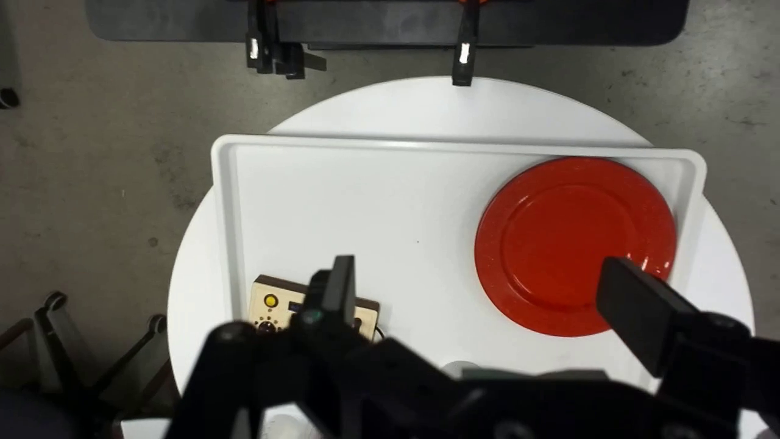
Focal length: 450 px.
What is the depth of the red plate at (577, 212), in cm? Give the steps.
Physical size ≈ 26.4 cm
Edge pixels: (497, 308), (645, 179)
Apparent size = √((645 − 497)² + (308 − 179)²) = 196 px
Depth = focal length × physical size / apparent size = 450 × 26.4 / 196 = 60.6 cm
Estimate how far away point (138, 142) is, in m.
1.568
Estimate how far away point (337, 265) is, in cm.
14.9
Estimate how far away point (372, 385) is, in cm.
8.9
